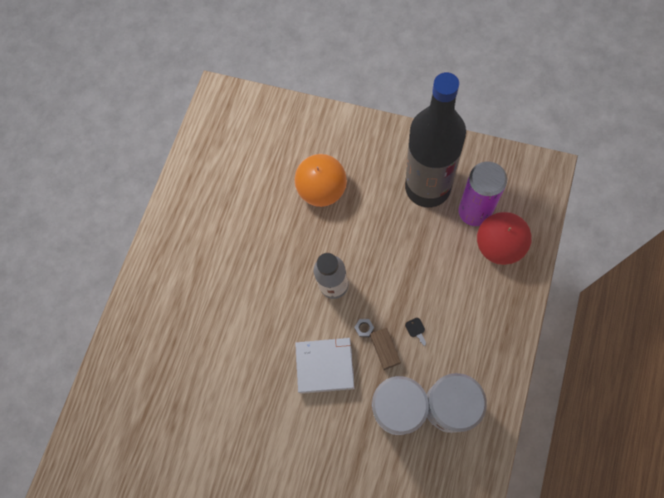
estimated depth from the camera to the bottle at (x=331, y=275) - 84.9 centimeters
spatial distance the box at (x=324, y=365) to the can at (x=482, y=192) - 33.8 centimeters
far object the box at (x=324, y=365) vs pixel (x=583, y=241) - pixel (x=583, y=241)
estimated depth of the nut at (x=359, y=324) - 91.7 centimeters
